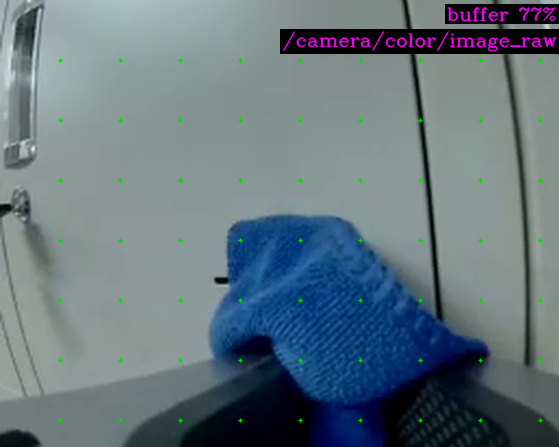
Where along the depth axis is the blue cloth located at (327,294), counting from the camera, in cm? 8.0 centimeters
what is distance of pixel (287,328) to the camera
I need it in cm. 8.6 centimeters
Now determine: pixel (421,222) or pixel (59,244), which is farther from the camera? Pixel (59,244)
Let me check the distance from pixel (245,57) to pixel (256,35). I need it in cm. 0.9 centimeters
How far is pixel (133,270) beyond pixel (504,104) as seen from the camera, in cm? 6.9 centimeters
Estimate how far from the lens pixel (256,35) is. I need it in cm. 11.5 centimeters
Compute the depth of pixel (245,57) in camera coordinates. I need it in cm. 11.8 centimeters
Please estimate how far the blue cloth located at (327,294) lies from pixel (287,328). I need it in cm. 1.6 centimeters
